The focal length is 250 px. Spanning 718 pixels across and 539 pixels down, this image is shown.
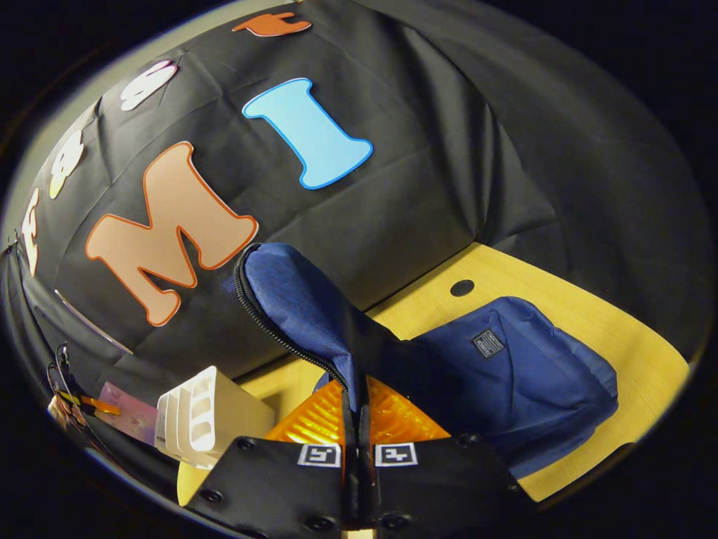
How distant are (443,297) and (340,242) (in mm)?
251

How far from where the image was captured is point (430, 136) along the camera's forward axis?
16.92 inches

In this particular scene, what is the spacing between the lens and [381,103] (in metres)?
0.388

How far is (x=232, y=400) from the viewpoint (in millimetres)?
366

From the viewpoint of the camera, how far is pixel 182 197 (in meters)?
0.359

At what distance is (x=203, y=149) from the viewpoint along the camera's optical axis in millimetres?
344

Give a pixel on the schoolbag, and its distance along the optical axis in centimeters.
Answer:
(522, 374), 20.1 centimeters

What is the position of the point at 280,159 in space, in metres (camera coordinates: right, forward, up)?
(-0.149, 0.393, 0.238)

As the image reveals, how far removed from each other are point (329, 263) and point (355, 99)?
404 mm

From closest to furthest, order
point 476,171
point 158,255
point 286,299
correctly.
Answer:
point 286,299 → point 158,255 → point 476,171

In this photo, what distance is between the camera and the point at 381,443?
0.222ft

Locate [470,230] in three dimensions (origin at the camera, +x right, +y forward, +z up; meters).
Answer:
(0.274, 0.540, 0.111)

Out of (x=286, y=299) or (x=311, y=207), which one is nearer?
(x=286, y=299)

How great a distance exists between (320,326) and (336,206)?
364mm

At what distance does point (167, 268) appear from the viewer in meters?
0.388

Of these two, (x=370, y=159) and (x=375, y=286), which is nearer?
(x=370, y=159)

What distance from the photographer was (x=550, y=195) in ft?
1.544

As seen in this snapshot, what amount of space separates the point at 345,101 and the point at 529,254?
2.043ft
